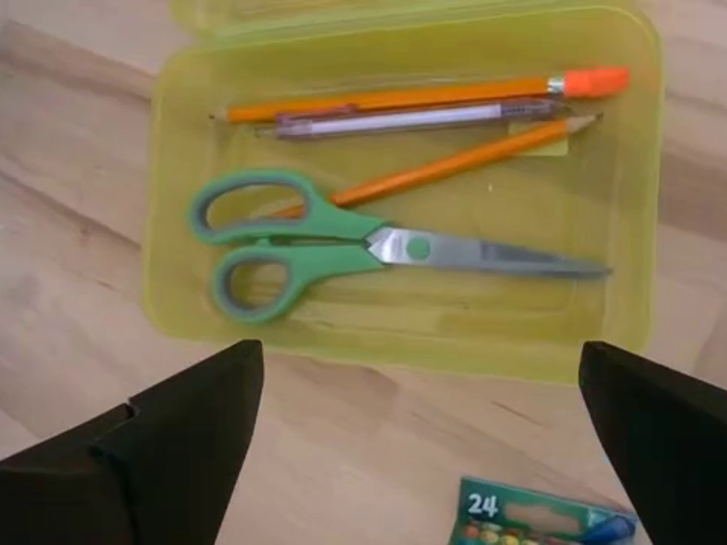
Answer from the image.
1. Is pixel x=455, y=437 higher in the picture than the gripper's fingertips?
No
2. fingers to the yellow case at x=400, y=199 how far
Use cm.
Approximately 13.9 centimeters
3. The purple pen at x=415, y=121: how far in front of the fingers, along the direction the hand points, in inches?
Approximately 5.6 inches
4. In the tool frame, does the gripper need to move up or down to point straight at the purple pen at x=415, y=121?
Up
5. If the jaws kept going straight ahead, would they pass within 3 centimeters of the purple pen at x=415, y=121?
No
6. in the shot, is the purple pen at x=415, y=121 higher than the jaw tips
Yes
